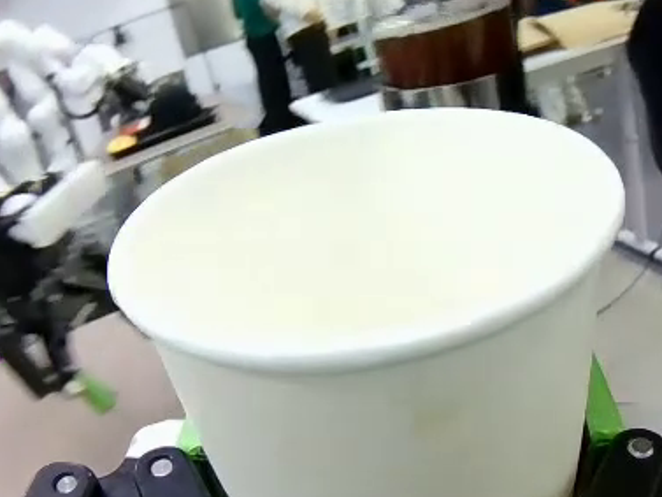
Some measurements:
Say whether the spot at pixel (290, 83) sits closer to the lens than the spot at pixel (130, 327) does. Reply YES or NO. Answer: NO
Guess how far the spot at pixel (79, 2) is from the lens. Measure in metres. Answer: 5.62 m
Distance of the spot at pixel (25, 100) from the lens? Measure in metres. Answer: 2.57 m
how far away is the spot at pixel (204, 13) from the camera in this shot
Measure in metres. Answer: 5.90 m
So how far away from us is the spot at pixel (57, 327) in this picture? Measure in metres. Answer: 0.46 m
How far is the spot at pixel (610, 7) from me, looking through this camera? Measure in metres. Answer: 1.71 m
